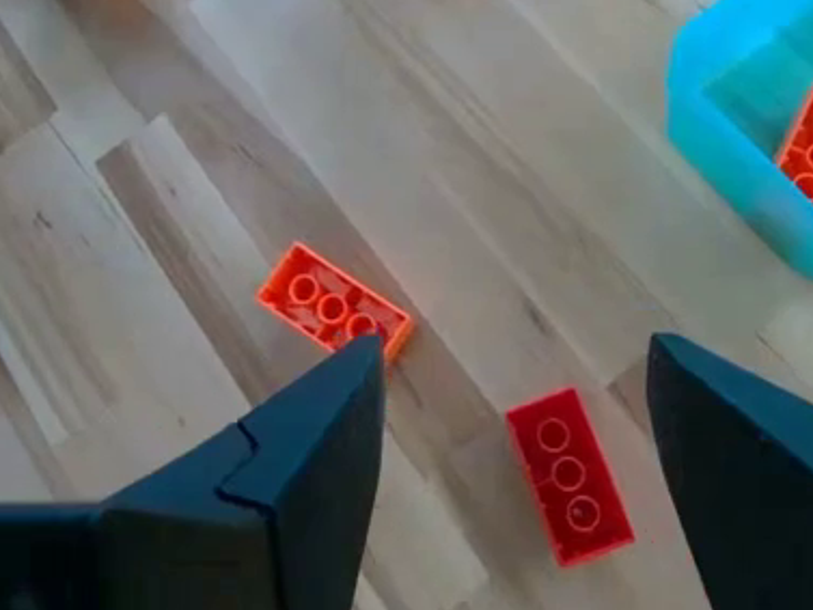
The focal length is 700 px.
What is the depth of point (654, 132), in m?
0.341
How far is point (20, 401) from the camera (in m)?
0.334
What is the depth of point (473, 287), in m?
0.329
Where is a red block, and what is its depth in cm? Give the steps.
Location: (570, 475)
Opposite edges: (540, 397), (599, 556)
Size in pixels = √((599 − 540)² + (556 − 397)²) = 170 px
Actual size ≈ 6.5 cm
Distance from the camera = focal length × actual size ÷ size in pixels = 700 × 6.5 ÷ 170 = 26.8 cm
